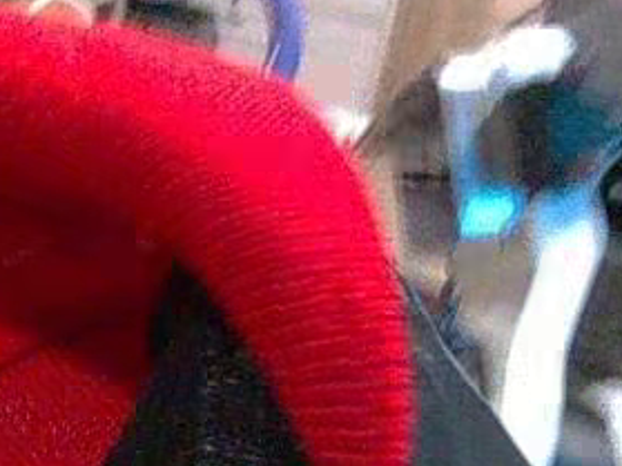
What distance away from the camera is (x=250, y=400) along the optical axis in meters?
0.063

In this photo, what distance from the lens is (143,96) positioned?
0.220ft

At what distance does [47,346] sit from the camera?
117 millimetres

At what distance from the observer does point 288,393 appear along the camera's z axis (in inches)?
2.45

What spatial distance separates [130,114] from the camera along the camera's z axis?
0.067 meters

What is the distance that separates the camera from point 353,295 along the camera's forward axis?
0.201ft

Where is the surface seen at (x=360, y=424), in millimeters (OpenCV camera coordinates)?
(3, 12, 60)

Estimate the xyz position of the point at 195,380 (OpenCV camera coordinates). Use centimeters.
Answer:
(-0.8, 1.0, 6.4)

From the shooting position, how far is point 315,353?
0.201ft

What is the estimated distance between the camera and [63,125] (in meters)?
0.069

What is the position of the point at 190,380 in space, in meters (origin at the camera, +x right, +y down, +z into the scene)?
(-0.009, 0.010, 0.064)

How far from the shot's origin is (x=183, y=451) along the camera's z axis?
0.199 ft
